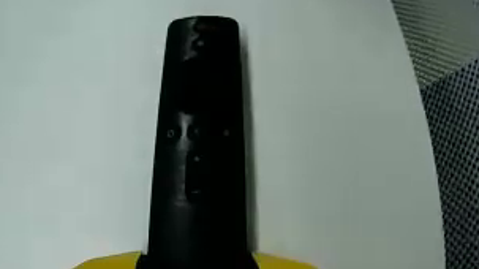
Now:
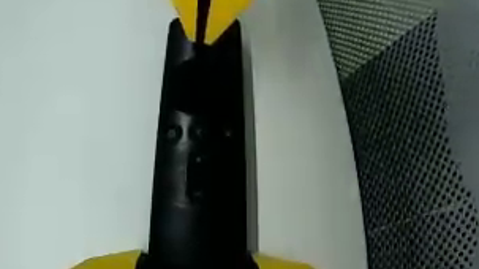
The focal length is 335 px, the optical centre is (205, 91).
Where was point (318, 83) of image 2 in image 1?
[404, 112]
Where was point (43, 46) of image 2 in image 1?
[125, 55]
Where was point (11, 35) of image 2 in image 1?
[86, 39]
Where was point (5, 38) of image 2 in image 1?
[78, 42]
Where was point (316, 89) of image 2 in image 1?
[403, 118]
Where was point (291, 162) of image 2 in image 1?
[384, 188]
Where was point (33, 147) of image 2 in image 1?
[121, 166]
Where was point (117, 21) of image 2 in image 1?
hidden
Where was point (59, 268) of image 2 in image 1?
out of view
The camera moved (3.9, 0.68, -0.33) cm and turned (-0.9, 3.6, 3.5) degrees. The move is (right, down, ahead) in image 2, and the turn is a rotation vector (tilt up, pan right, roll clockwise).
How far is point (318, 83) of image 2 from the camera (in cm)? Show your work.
Match in image 1: (404, 112)
Lens distortion: too large to triangulate
Depth ≈ 16.8 cm
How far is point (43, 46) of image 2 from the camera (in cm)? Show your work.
Match in image 1: (125, 55)
Lens distortion: too large to triangulate
Depth ≈ 17.9 cm
